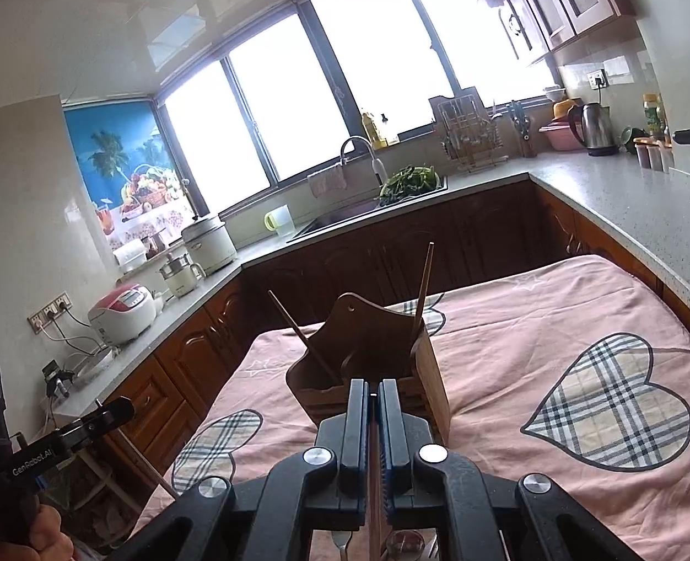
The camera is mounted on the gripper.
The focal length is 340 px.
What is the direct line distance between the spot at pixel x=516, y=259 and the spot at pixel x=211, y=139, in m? 2.206 m.
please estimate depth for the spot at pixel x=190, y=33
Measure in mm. 1585 mm.
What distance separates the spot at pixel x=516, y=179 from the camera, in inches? 46.5 in.
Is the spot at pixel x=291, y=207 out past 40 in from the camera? Yes.
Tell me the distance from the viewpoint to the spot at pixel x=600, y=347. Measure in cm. 33.8 cm.
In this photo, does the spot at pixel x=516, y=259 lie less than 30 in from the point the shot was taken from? No.
